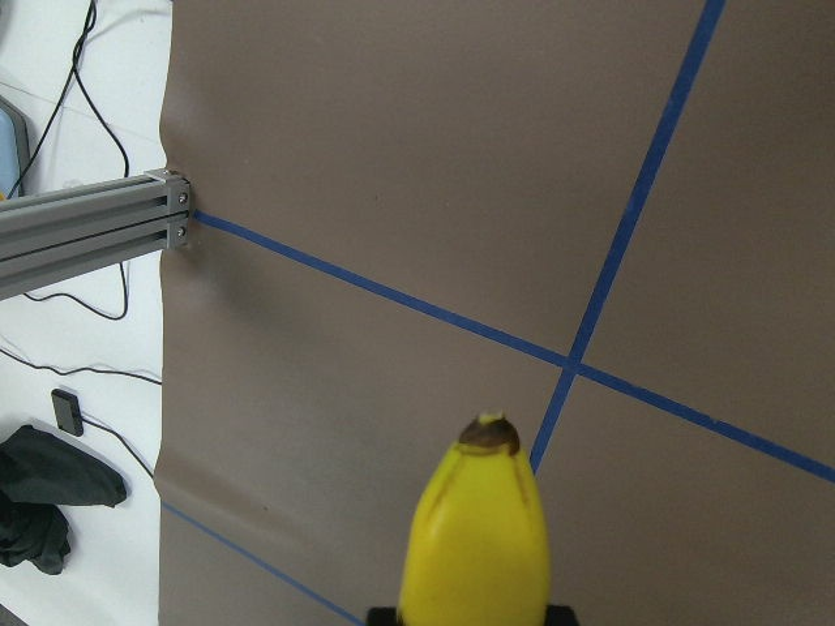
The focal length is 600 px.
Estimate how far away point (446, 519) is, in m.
0.143
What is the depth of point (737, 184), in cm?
36.5
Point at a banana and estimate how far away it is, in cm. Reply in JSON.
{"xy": [476, 570], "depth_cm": 14.1}
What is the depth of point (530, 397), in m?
0.476
